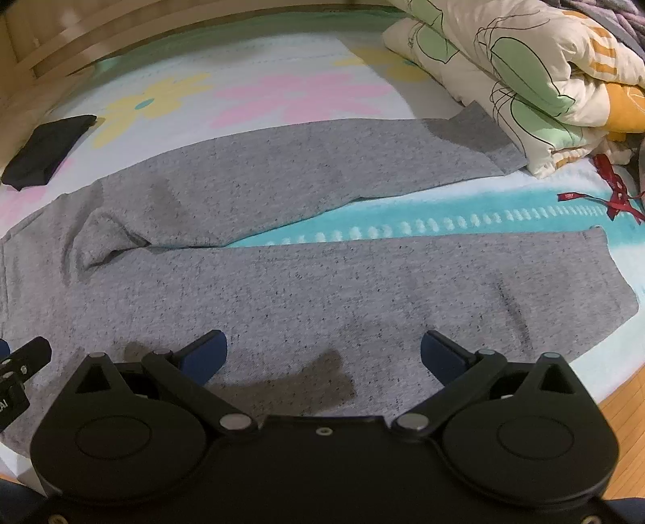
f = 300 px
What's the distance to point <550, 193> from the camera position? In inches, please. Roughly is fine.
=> around 14 inches
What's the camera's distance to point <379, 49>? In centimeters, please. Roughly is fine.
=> around 55 centimeters
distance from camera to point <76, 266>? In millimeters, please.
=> around 271 millimeters
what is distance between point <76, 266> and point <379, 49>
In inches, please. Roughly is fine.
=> around 28 inches
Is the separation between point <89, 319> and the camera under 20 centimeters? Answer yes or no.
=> no
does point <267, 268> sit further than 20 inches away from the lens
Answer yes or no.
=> no
